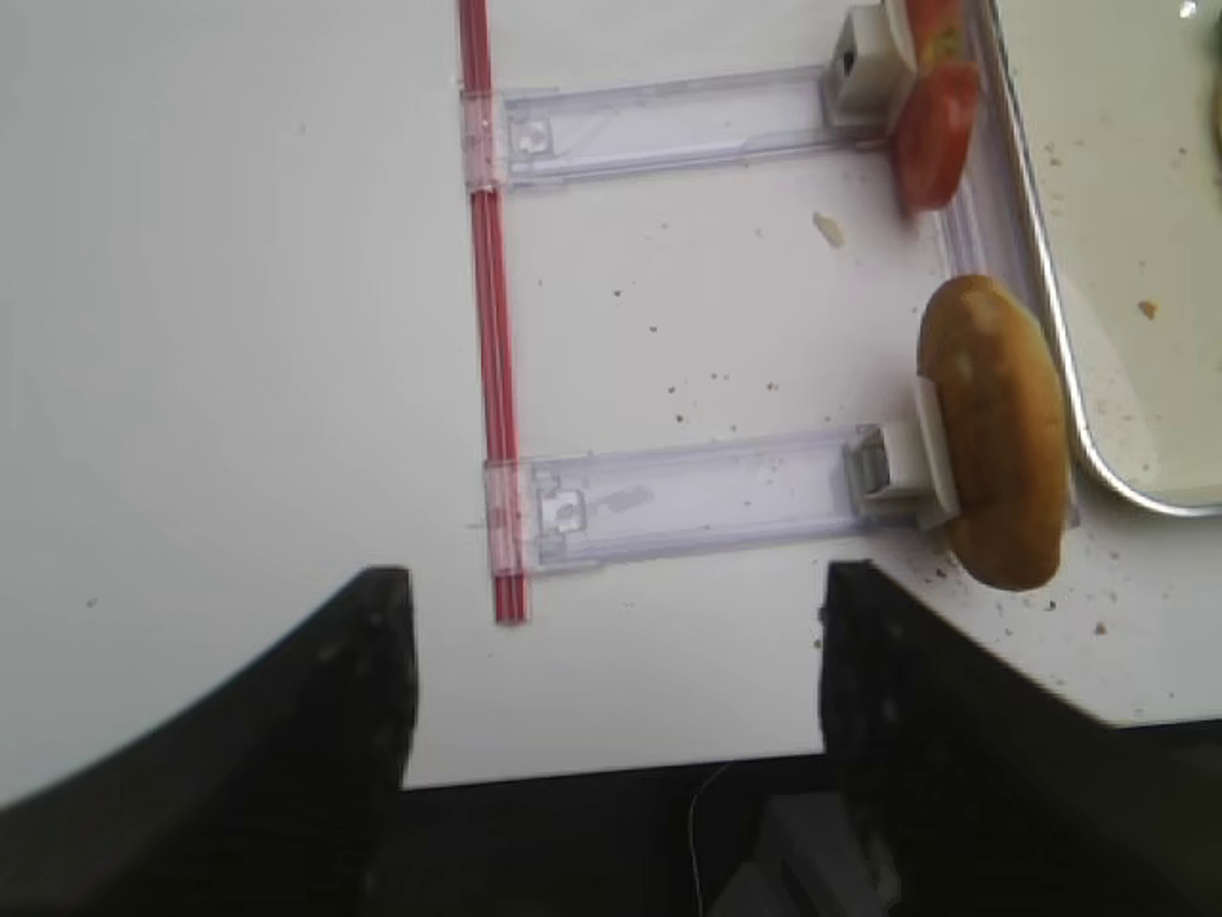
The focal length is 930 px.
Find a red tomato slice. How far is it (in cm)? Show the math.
Position in the image: (930, 142)
Opposite edges: (917, 210), (946, 64)
Size in pixels = √((946 − 917)² + (210 − 64)²) = 149 px
Physical size ≈ 4.5 cm
Distance = focal length × physical size / size in pixels = 930 × 4.5 / 149 = 28.1 cm
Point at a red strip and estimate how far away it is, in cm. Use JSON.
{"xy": [493, 262], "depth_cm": 33.8}
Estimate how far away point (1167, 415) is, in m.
0.312
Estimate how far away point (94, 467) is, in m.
0.327
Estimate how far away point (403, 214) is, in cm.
34.3
